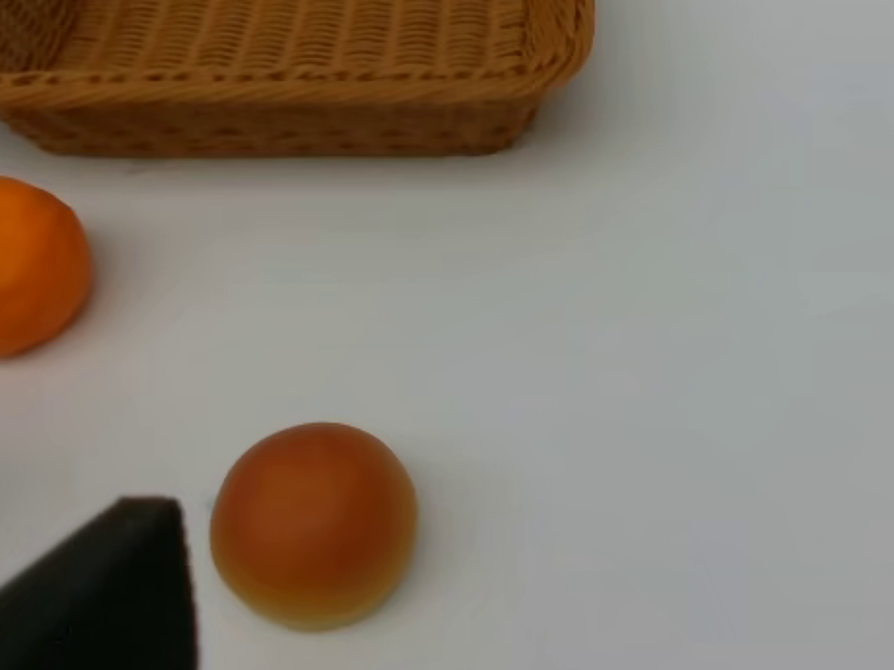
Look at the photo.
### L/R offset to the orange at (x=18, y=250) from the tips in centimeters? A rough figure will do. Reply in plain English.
To be in line with the orange at (x=18, y=250), the fingertips should slide 21 centimeters to the left.

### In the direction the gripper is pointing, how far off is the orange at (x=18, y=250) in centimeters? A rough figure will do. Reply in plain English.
In the pointing direction, the distance still to close between the jaws and the orange at (x=18, y=250) is 32 centimeters.

